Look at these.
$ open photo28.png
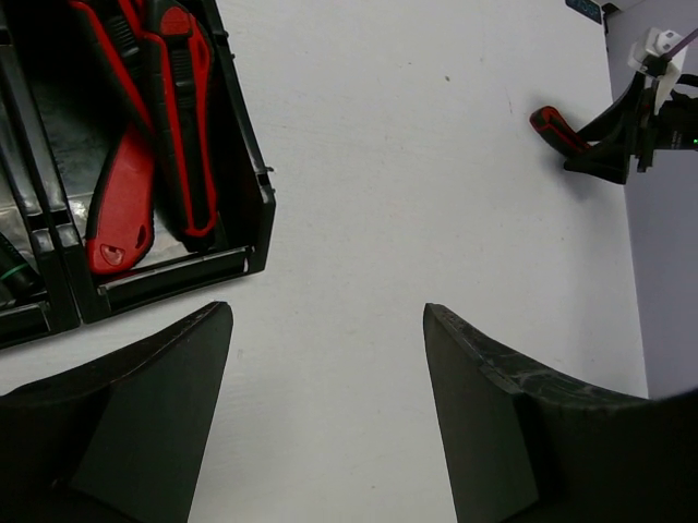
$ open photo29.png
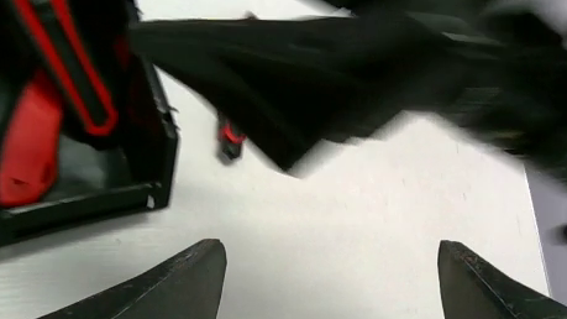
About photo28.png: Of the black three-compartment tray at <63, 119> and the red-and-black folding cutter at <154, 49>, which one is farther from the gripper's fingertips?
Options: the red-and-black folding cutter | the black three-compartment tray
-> the black three-compartment tray
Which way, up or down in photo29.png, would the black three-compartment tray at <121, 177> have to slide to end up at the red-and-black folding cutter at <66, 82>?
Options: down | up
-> up
